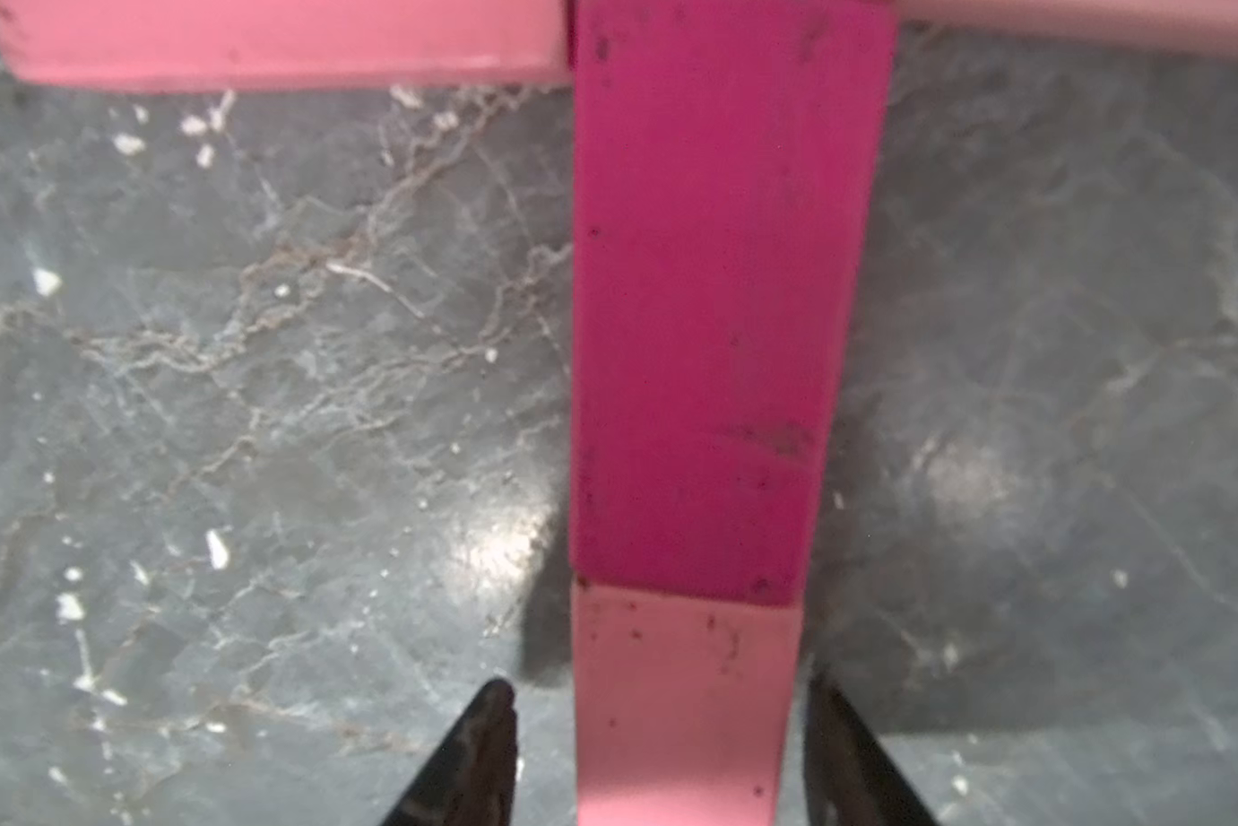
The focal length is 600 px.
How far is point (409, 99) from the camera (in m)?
0.072
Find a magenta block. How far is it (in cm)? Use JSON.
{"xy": [716, 293], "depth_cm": 6.0}
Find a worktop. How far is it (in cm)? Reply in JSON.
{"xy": [213, 388], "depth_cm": 9.0}
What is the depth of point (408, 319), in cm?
8.2
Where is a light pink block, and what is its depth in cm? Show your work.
Location: (677, 741)
Edge pixels: (576, 743), (784, 743)
Apparent span = 784 - 576 = 208 px
True span: about 2.8 cm
Depth = focal length * true span / apparent span = 600 * 2.8 / 208 = 8.1 cm
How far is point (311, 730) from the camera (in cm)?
11.2
